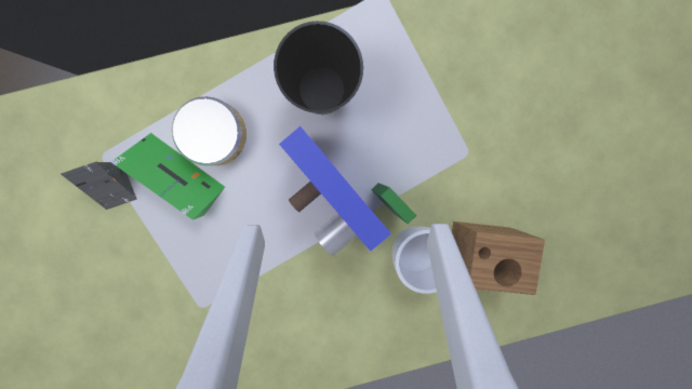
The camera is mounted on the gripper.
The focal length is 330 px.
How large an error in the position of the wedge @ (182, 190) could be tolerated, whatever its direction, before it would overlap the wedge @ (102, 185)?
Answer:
0.4 inches
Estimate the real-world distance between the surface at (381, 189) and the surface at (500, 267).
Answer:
7.9 inches
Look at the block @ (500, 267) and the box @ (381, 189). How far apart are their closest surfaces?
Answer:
3.1 inches
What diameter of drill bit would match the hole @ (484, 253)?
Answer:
0.6 inches
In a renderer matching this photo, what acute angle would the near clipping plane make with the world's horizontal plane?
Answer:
6 degrees
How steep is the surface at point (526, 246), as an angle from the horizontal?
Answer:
0 degrees
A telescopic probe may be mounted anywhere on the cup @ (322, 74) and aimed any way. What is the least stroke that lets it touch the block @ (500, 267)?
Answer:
8.3 inches
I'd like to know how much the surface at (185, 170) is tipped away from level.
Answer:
38 degrees
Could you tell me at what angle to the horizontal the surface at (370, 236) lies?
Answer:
0 degrees
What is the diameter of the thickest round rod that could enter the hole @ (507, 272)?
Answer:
1.3 inches
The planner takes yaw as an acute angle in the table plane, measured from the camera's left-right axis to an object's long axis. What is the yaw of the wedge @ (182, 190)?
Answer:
37 degrees
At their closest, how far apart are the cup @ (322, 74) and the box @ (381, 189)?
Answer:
3.9 inches
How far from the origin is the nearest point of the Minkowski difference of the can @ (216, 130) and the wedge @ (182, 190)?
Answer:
0.3 inches
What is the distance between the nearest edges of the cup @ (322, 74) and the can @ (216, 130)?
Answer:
2.9 inches
